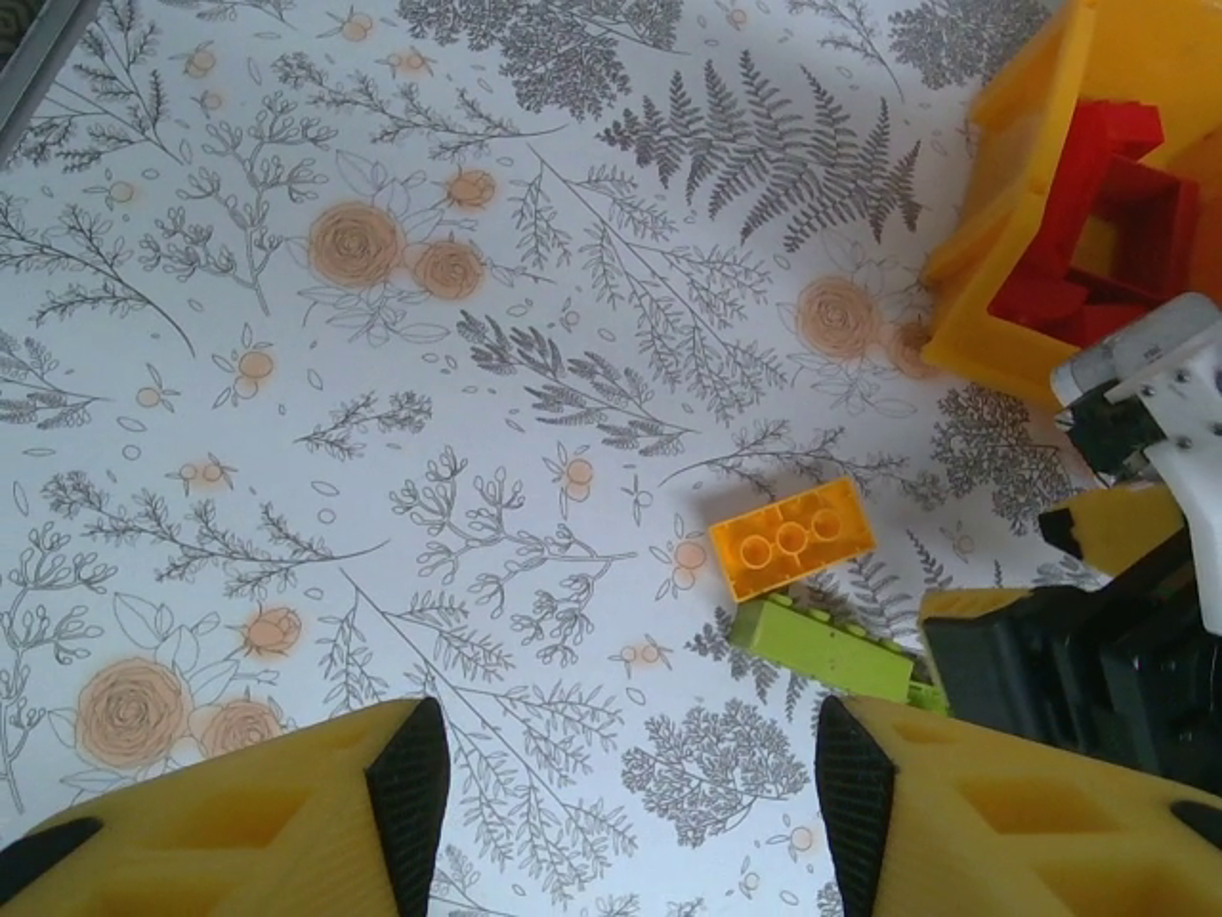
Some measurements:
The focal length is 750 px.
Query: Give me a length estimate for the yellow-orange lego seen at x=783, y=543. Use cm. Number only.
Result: 6.3
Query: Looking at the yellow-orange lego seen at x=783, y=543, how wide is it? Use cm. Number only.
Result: 3.1
